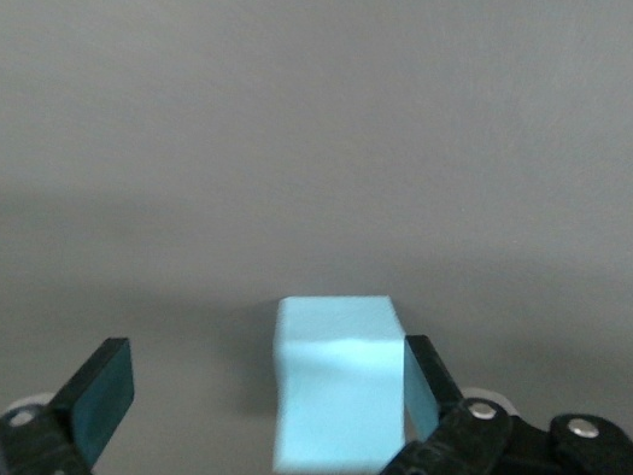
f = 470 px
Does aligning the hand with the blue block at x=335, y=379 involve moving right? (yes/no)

yes

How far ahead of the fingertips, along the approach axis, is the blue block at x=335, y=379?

around 4.6 cm

